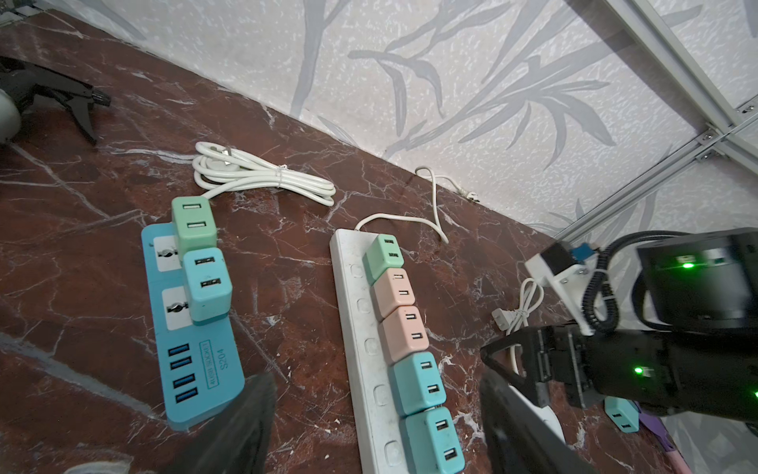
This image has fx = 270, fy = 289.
When swapping the blue power strip and the teal adapter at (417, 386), which object travels toward the right of the frame: the blue power strip or the teal adapter? Answer: the blue power strip
When adding a border on one side to centre the blue power strip, which side gets the border, left or right? Answer: left
If a scanner swept across the photo starting from its left edge, which would it reach first, the plug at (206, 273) or the teal adapter? Answer: the plug
Of the two sideways gaps around the plug, is the gap to the left border the smaller one? Answer: yes
If the screen darkens row by row starting at the bottom, which of the teal adapter or the plug goes dark first? Answer: the teal adapter
Trimming the image from the bottom edge upward, which of the plug or the teal adapter stays visible longer? Answer: the plug
